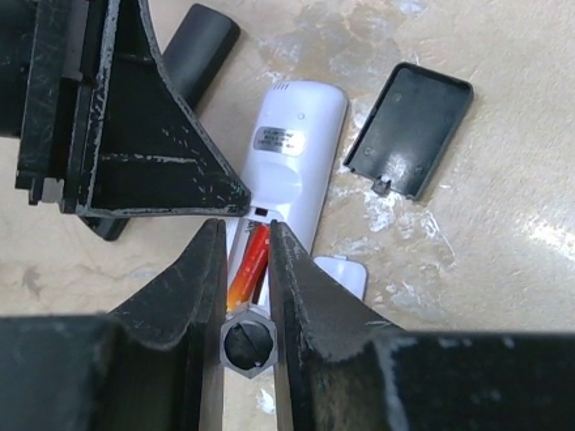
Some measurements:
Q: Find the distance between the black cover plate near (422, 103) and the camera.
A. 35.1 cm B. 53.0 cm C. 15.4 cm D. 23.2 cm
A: D
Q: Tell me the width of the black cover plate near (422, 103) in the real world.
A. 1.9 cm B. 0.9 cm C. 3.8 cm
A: C
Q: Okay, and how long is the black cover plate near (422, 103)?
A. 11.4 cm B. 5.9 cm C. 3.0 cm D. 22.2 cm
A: B
